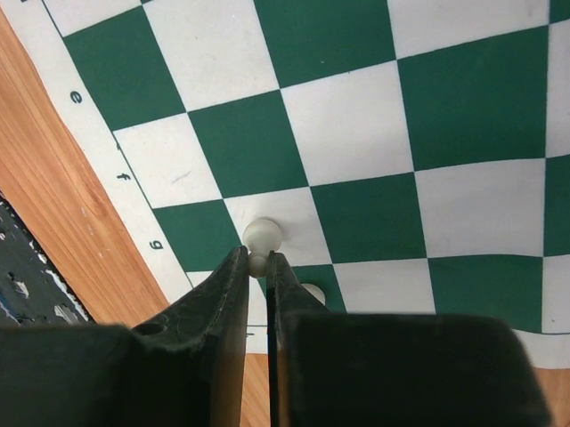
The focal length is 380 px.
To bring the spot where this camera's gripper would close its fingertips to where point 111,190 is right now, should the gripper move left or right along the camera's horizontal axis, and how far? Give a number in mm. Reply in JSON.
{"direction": "left", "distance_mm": 68}

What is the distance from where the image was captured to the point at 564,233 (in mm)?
127

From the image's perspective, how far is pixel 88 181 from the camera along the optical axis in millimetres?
173

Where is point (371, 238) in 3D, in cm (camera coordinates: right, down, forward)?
(3.3, 1.0, 14.8)

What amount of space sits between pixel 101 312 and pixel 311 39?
20.1cm

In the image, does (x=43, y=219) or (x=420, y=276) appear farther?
(x=43, y=219)

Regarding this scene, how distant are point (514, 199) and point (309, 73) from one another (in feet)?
0.255

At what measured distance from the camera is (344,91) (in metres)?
0.121

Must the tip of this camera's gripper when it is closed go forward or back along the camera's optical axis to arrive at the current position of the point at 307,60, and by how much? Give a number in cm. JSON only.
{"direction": "back", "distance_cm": 3.1}

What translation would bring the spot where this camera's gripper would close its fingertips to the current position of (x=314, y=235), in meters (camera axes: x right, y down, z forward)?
(0.022, -0.008, 0.005)

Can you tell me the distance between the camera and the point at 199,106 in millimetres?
136

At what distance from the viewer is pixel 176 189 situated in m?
0.159

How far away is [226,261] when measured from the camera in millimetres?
130

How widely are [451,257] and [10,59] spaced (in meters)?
0.188

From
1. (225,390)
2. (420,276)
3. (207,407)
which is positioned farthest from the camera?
(420,276)

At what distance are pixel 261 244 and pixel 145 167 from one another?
58mm

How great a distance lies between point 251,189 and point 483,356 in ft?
0.404

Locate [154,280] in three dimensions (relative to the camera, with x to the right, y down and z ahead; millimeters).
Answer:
(-69, 35, 199)

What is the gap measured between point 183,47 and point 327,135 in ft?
0.184

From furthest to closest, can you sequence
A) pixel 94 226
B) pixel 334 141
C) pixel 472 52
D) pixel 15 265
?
1. pixel 15 265
2. pixel 94 226
3. pixel 334 141
4. pixel 472 52

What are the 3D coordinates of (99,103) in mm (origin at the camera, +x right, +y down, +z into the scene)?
(-73, -43, 146)

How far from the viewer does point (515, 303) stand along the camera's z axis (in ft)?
0.483

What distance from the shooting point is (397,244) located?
146 millimetres

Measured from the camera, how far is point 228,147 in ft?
0.466

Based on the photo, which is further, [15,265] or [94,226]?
[15,265]

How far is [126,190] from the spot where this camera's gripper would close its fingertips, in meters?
0.069

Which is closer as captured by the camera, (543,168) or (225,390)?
(225,390)
